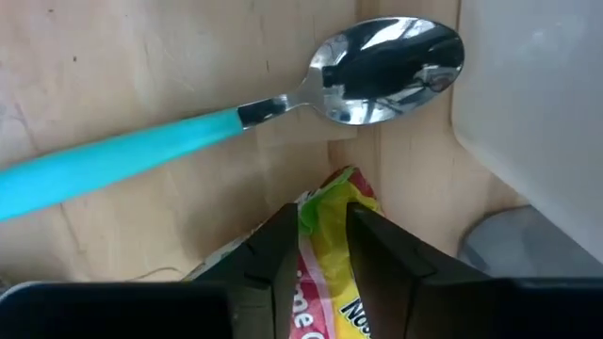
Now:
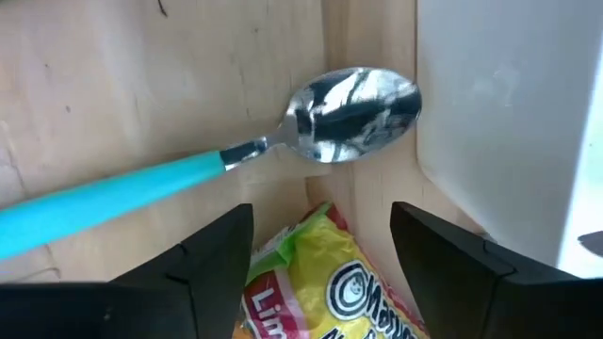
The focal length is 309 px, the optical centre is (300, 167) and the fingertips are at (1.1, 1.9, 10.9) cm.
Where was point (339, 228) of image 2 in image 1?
[364, 194]
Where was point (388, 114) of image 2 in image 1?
[429, 70]
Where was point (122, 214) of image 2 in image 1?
[134, 173]
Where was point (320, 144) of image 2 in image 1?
[350, 103]
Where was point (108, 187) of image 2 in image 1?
[121, 146]
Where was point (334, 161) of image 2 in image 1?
[361, 122]
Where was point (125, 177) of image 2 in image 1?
[138, 135]
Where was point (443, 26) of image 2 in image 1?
out of view
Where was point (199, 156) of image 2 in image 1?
[215, 115]
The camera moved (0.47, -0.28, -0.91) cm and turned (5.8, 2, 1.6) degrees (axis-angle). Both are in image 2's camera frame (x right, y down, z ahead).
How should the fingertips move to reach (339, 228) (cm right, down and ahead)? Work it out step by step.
Match in image 1: (364, 194)
Lens distortion: small
With the camera's turn undone = (364, 194) rotated by (-5.8, -2, -1.6) degrees = (355, 224)
Parallax in x = 355 - 339 = 16 px
Pixels from centre = 355 - 300 = 55 px
Depth = (focal length × move right - pixels from centre × move ahead) / parallax = (309 × 0.47 - 55 × (-0.91)) / 16 = (145.23 - (-50.05)) / 16 = 195.28 / 16 = 12.2 cm
Right of the camera = (x - centre x) × depth / focal length = (339 - 300) × 12.2 / 309 = 1.5 cm
Down from the camera = (y - centre y) × depth / focal length = (228 - 167) × 12.2 / 309 = 2.4 cm
Offset = (right, down, depth) - fingertips = (1.5, 2.4, 12.2) - (1.1, 1.9, 10.9) = (0.4, 0.5, 1.3) cm
If I closed now, would that point be between the fingertips? maybe
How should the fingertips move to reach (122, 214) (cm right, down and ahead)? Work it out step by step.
Match in image 1: (134, 173)
Lens distortion: small
With the camera's turn undone = (134, 173) rotated by (-5.8, -2, -1.6) degrees = (119, 210)
Parallax in y = 210 - 214 = -4 px, too small to triangulate
Depth ≈ 12.5 cm
Right of the camera = (x - centre x) × depth / focal length = (122 - 300) × 12.5 / 309 = -7.2 cm
Down from the camera = (y - centre y) × depth / focal length = (214 - 167) × 12.5 / 309 = 1.9 cm
Offset = (right, down, depth) - fingertips = (-7.2, 1.9, 12.5) - (1.1, 1.9, 10.9) = (-8.3, 0.0, 1.6) cm
If I closed now, would that point be between the fingertips? no
